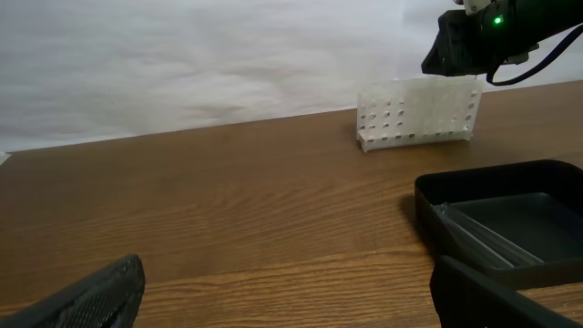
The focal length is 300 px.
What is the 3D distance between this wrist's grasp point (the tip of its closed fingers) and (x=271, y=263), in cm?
21.7

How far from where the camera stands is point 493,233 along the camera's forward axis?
30.6 centimetres

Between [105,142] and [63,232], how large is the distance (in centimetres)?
27.9

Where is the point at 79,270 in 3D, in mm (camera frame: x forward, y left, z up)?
(322, 228, -116)

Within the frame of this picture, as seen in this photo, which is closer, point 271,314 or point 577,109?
point 271,314

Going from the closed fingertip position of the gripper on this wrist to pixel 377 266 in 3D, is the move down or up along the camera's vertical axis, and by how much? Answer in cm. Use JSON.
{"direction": "down", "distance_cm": 6.4}

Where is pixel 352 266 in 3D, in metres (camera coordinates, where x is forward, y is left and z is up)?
(0.291, -0.065, -0.101)

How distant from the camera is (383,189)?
39.0cm

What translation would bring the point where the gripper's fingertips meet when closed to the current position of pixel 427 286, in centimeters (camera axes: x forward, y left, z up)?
(16.7, -12.7, -7.4)

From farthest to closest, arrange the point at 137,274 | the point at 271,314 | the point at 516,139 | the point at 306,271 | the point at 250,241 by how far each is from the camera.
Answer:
the point at 516,139 → the point at 250,241 → the point at 306,271 → the point at 271,314 → the point at 137,274

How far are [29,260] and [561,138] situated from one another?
0.76m

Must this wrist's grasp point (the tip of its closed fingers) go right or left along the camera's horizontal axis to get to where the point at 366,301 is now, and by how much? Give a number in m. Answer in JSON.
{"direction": "right", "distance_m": 0.071}

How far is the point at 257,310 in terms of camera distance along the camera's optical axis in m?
0.26

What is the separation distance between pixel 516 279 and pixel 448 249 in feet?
0.17

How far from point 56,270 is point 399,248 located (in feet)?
1.24

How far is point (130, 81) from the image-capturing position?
1.881 feet

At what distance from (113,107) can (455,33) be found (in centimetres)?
60.6

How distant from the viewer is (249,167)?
1.546 feet

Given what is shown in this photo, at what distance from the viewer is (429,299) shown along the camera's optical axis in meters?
0.25

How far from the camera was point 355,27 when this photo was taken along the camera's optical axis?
0.56 metres

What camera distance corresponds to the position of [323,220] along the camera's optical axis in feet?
1.15

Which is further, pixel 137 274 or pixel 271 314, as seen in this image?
pixel 271 314

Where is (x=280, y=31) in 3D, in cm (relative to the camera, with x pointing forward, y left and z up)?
(54.8, 1.1, 24.9)

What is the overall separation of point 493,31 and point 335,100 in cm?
34.7

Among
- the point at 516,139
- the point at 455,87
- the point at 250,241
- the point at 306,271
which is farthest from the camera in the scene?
the point at 516,139

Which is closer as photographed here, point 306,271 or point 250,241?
point 306,271

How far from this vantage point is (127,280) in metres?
0.09
